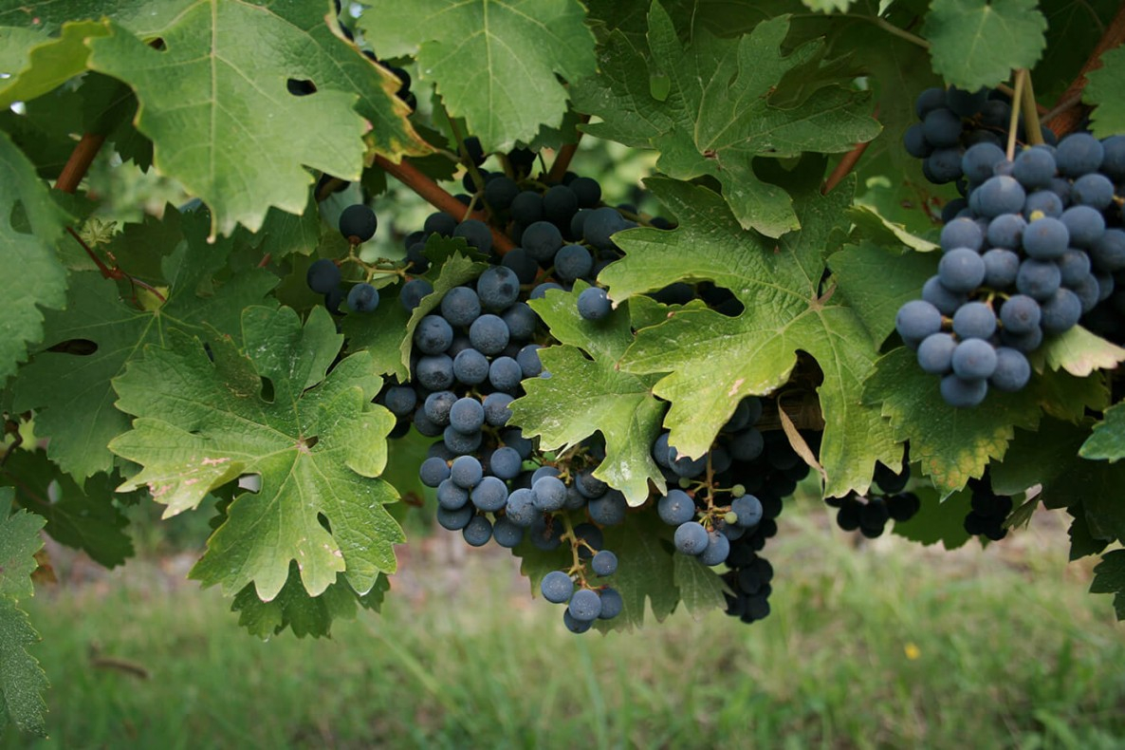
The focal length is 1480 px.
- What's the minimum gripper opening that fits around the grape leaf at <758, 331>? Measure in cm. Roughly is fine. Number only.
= 13
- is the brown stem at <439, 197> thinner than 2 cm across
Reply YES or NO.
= YES
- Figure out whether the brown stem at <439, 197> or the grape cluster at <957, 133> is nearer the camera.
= grape cluster
